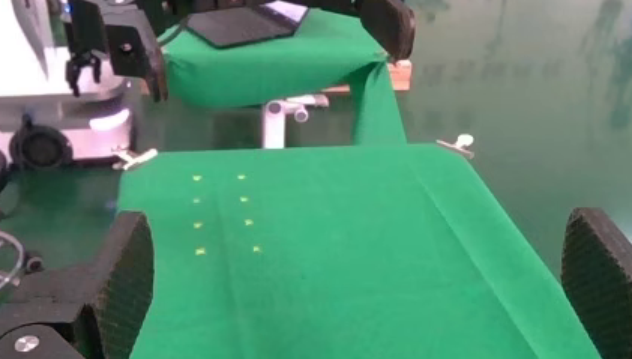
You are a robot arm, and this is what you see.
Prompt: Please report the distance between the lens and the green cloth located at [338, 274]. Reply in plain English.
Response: The depth of the green cloth located at [338, 274] is 820 millimeters.

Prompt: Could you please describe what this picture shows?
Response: A view from a robot's gripper over a table draped in green cloth with small yellowish marks on it, with clips at its far corners and a laptop on another green-covered surface behind.

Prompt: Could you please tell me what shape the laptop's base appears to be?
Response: Roughly rectangular

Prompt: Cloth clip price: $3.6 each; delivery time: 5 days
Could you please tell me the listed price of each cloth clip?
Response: $3.6

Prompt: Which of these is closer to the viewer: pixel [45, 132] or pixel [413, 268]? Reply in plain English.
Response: In this photo, of pixel [45, 132] and pixel [413, 268], the one closer to the camera is pixel [413, 268].

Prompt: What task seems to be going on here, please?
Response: None clearly; the gripper is open over an almost bare table

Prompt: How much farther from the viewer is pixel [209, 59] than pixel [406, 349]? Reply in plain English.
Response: How much farther pixel [209, 59] is than pixel [406, 349] from the camera: 698 millimeters.

